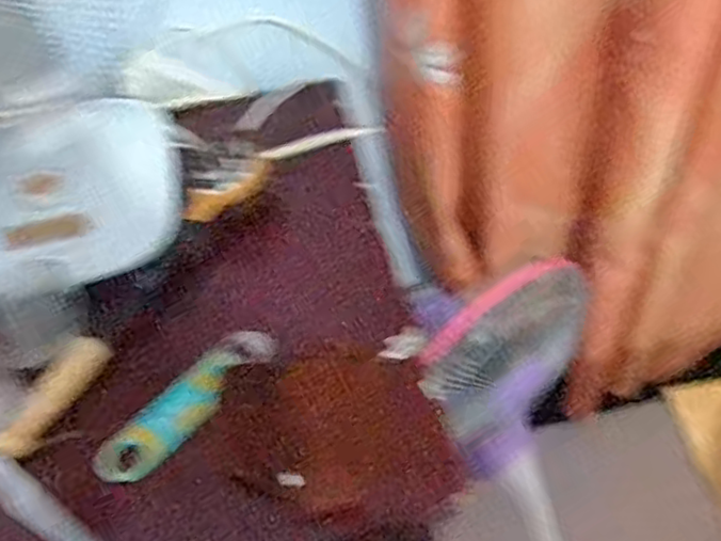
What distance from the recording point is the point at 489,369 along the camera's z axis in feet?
4.44

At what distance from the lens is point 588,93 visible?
0.95m

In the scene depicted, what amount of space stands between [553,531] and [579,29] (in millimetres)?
944

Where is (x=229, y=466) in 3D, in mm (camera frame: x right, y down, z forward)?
(-191, 287, 1047)

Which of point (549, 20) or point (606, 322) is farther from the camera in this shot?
point (606, 322)

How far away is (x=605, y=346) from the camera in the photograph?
1308mm

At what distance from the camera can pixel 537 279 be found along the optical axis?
1.22m

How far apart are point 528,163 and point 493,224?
131 millimetres

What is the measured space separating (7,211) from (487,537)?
39.78 inches

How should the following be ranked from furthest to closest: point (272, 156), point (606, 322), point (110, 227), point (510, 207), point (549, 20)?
point (606, 322) > point (510, 207) > point (549, 20) > point (272, 156) > point (110, 227)

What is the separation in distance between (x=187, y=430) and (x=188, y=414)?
0.01 m

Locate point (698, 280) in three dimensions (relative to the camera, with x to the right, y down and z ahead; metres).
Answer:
(0.623, 0.018, 1.324)

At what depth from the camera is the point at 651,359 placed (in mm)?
1409

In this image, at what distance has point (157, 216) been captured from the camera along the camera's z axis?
731 mm

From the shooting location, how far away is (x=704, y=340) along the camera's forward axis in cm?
139.6

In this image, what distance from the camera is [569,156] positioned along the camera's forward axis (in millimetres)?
1039

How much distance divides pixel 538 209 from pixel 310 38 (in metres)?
0.44

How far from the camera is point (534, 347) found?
1.35 m

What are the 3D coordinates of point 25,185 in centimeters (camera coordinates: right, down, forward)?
(-34.0, -8.6, 72.0)

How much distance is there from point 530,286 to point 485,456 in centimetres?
34.3

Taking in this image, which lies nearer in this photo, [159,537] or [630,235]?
[159,537]

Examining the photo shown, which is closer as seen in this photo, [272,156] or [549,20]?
[272,156]

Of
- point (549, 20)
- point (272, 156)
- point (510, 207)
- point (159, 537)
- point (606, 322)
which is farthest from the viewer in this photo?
point (606, 322)
